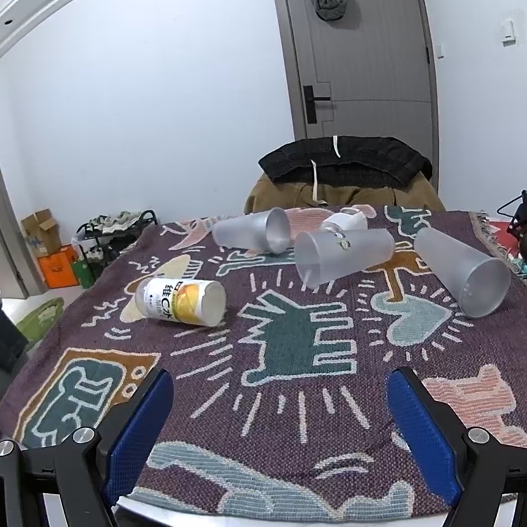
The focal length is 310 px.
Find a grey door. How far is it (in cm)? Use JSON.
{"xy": [355, 42], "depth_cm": 133.6}
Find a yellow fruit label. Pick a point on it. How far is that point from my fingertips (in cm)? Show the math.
Where the fingertips would meet: at (281, 373), depth ≈ 12.9 cm
Yellow fruit label: at (183, 302), depth ≈ 39.6 cm
Forward = object depth - fingertip depth = 39.6 - 12.9 = 26.7 cm
Right of the fingertips ≈ -12.6 cm
Down from the fingertips ≈ -1.7 cm
Total distance = √(forward² + right² + down²) = √(26.7² + (-12.6)² + (-1.7)²) = 29.6 cm
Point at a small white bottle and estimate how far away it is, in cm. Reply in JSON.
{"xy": [343, 221], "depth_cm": 53.1}
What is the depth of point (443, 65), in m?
1.22
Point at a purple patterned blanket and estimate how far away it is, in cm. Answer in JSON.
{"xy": [300, 345], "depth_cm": 37.3}
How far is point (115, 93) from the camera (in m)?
1.58
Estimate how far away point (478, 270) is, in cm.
32.4
